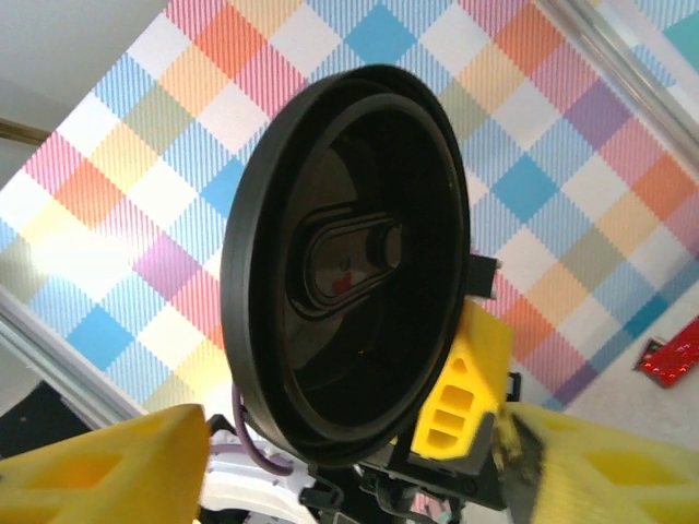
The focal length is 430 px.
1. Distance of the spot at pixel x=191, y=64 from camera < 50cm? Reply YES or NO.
NO.
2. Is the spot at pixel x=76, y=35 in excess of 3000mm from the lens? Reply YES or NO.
NO.
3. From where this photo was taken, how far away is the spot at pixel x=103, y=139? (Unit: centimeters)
Approximately 70.6cm.
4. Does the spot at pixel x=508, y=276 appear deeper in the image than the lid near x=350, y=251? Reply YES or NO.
YES.
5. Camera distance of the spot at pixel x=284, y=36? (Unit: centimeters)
Approximately 69.5cm.
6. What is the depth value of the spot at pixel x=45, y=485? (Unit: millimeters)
Approximately 64mm.
